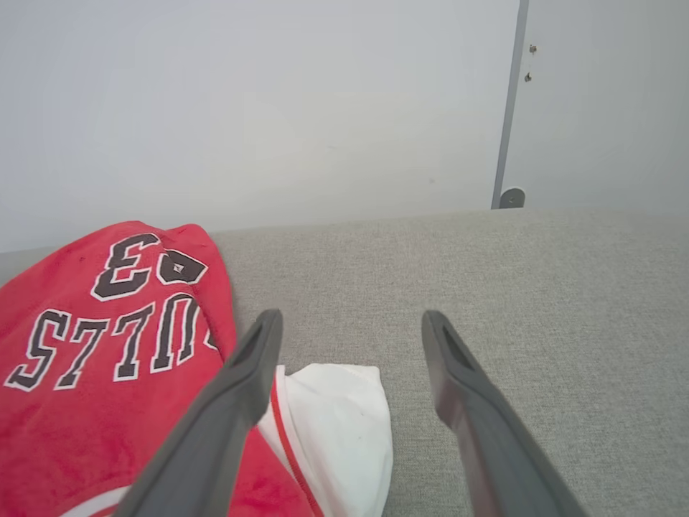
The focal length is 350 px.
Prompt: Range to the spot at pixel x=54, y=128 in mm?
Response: about 552 mm

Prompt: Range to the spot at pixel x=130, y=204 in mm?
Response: about 625 mm

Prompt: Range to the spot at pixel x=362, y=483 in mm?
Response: about 152 mm

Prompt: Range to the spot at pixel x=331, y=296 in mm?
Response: about 291 mm

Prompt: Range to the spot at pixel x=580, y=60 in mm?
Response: about 517 mm

